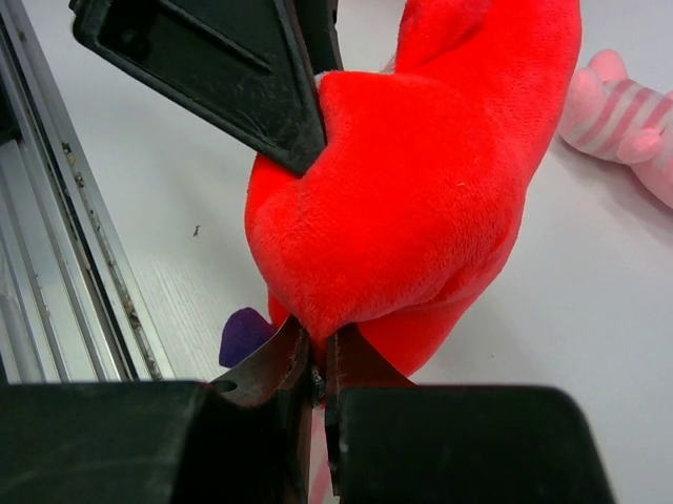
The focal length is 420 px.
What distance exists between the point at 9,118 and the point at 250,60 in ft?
1.620

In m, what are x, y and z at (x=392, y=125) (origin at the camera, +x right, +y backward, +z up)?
(0.016, -0.124, 0.039)

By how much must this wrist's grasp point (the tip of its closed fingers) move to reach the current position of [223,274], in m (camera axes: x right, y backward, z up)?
(-0.102, -0.238, 0.001)

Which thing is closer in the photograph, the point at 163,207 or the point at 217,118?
the point at 217,118

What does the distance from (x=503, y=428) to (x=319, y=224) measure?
0.285 ft

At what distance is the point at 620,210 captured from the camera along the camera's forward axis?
0.386m

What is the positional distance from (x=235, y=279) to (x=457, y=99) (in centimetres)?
29.4

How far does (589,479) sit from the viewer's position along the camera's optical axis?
30 mm

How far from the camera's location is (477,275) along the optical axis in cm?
13.5

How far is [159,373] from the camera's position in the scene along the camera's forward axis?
358 mm

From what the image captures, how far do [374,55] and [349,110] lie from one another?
1.303 feet

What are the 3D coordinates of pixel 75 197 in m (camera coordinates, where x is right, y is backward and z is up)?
(-0.275, -0.429, 0.060)

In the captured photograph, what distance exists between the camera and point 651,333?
34.5 cm

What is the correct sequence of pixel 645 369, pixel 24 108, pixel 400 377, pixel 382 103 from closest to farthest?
pixel 400 377 < pixel 382 103 < pixel 645 369 < pixel 24 108

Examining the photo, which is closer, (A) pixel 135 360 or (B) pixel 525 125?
(B) pixel 525 125

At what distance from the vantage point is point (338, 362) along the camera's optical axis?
8.7 cm

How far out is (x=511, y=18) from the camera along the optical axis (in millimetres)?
142

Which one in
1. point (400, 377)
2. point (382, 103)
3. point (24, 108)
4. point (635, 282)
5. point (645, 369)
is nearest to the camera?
point (400, 377)

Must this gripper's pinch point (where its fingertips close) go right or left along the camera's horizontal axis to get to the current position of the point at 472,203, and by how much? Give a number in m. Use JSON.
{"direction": "right", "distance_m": 0.045}

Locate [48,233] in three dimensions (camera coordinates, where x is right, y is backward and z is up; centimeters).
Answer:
(-29.0, -41.1, 2.2)

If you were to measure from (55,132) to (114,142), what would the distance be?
0.076 metres

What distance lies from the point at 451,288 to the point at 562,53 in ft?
0.304

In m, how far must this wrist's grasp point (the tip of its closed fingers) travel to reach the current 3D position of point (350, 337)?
0.046

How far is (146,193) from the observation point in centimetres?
42.5

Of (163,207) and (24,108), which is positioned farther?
(24,108)

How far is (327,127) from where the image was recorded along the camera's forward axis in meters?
0.125

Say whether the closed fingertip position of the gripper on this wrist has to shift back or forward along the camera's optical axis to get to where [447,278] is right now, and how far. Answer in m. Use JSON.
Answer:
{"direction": "back", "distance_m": 0.021}
